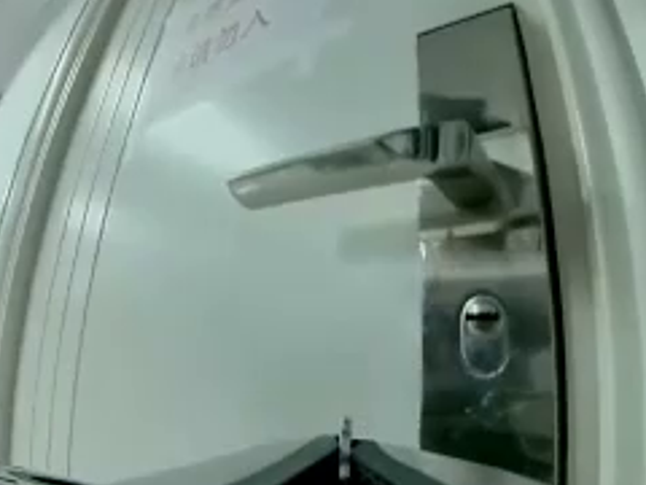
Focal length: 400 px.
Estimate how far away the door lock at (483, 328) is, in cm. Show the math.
True span ~ 4.1 cm
Endpoints: (483, 292), (483, 381)
Span in the image = 381 - 292 = 89 px
Distance from the camera = focal length * true span / span in the image = 400 * 4.1 / 89 = 18.4 cm
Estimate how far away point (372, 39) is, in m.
0.295
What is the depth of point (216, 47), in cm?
43.6
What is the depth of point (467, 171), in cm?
16.9
